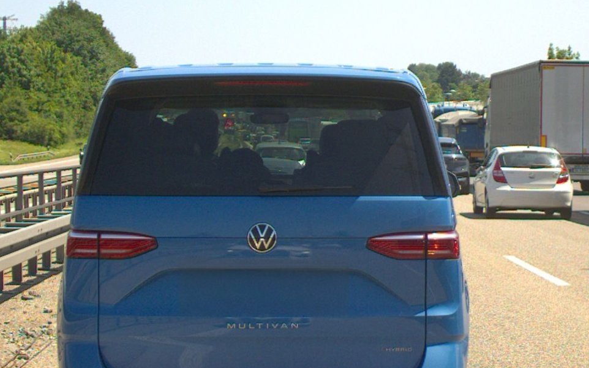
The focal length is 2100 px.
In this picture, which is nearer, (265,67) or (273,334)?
(273,334)

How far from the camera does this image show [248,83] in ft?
30.2

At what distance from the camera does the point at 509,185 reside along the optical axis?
139 ft

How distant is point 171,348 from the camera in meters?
9.19

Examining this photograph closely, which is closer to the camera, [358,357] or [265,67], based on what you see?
[358,357]

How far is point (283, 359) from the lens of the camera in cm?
920

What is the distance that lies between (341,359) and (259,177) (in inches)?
34.7

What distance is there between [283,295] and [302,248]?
225 mm

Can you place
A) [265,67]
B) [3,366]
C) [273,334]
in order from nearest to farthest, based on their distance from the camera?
[273,334] → [265,67] → [3,366]

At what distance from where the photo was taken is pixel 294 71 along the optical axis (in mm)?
9662

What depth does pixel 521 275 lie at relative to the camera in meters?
24.0

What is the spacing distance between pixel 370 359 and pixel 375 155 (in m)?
0.89

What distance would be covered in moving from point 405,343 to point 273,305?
1.97ft

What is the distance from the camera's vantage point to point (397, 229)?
921 cm

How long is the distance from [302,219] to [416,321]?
0.66 meters

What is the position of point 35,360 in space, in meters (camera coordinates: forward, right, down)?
(14.11, -1.74, 1.18)

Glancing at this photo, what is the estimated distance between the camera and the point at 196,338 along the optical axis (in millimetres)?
9177

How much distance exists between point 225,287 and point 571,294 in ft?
40.7

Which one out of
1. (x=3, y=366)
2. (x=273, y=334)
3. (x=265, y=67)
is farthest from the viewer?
(x=3, y=366)

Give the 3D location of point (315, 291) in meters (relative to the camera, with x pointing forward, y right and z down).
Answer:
(9.25, 0.09, 0.47)

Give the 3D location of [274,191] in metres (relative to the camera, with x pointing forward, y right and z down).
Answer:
(9.20, -0.09, 0.03)

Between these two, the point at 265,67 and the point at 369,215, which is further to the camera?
the point at 265,67

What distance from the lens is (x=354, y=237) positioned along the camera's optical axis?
30.2 ft
